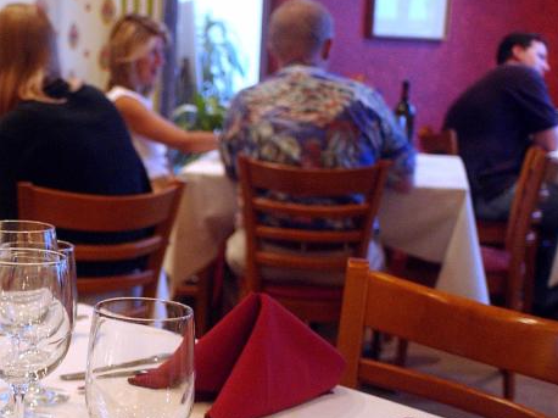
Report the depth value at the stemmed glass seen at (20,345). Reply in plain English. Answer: It's about 1.31 m away.
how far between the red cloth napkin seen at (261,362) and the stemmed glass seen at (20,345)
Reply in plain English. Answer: Estimated: 0.27 m.
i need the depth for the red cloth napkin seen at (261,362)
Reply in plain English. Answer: 1.48 m.
